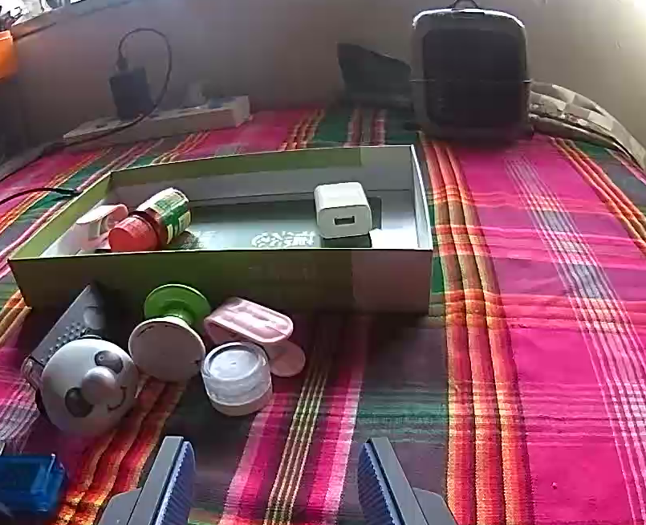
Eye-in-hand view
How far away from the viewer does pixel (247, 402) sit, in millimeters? 186 mm.
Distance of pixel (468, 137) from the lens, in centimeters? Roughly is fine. 47 cm.
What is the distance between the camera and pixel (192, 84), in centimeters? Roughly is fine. 62 cm.
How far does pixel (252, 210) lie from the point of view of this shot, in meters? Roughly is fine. 0.35 m.
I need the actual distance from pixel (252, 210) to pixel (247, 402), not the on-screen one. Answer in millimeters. 192 mm.
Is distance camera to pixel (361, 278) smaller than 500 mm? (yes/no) Yes.
